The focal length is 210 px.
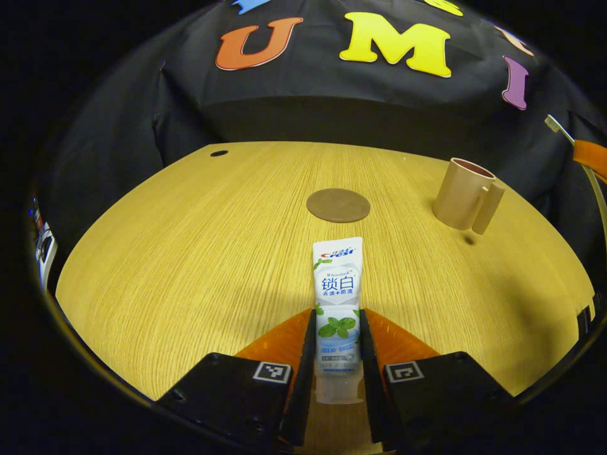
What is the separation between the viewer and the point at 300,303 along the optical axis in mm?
169

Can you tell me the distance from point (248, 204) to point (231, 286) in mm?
155

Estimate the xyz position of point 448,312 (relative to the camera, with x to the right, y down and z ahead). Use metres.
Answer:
(0.138, 0.096, 0.143)

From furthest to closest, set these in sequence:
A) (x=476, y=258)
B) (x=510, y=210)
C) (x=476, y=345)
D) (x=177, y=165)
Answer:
(x=177, y=165)
(x=510, y=210)
(x=476, y=258)
(x=476, y=345)

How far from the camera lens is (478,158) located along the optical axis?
0.472m

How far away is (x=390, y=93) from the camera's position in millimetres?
430

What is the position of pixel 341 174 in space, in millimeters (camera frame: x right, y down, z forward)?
(74, -122, 387)

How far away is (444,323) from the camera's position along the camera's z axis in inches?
5.29

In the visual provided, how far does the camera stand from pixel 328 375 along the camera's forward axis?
0.317 feet

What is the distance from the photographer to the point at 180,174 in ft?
1.382

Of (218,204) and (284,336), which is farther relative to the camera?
(218,204)

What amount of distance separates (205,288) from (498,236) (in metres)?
0.440

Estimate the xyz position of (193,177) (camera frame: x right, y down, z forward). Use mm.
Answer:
(-257, -128, 400)

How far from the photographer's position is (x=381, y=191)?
33.1 cm

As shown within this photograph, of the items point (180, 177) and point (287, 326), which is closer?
point (287, 326)

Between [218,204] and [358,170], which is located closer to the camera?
[218,204]

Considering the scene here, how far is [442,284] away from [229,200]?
1.066 feet

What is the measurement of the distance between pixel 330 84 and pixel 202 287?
62.2 centimetres

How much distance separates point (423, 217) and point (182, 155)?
0.819m

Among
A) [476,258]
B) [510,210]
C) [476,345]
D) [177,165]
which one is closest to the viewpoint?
[476,345]

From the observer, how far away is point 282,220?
26.6 cm

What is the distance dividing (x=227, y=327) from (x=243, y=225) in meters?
0.147

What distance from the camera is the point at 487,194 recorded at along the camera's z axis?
176 millimetres
